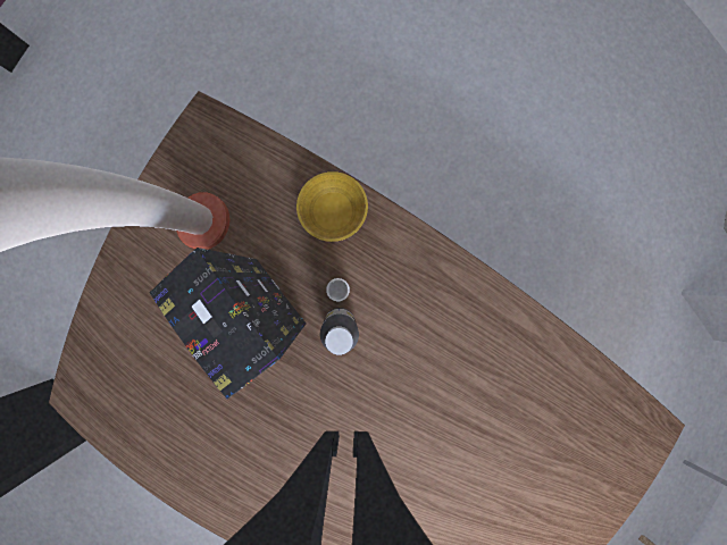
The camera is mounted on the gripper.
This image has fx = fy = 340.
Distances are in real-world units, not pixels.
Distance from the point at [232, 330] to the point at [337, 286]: 24.3 centimetres
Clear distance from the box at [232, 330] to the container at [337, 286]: 5.4 centimetres
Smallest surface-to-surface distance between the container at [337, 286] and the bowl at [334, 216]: 5.3 centimetres
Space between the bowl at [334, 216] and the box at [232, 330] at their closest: 8.7 centimetres
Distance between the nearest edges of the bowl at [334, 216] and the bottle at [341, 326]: 9.6 centimetres
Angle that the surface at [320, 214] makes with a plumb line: 89°
